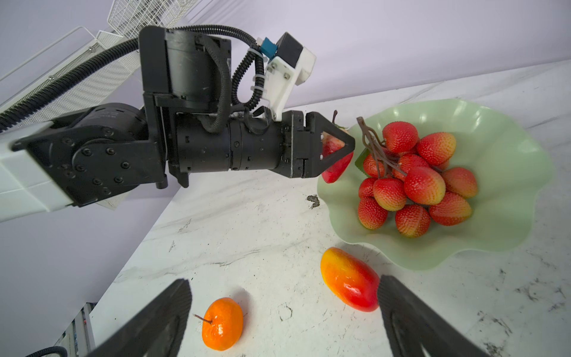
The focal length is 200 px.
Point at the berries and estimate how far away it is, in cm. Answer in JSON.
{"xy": [423, 185], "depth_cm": 20.9}
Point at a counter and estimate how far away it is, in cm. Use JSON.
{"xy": [262, 222], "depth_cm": 40.1}
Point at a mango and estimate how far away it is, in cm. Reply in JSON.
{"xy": [348, 280], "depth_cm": 22.5}
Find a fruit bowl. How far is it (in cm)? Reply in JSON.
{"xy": [509, 172], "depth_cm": 20.5}
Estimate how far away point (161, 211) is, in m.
0.699
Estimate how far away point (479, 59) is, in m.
0.351
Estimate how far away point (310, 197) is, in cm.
37.7
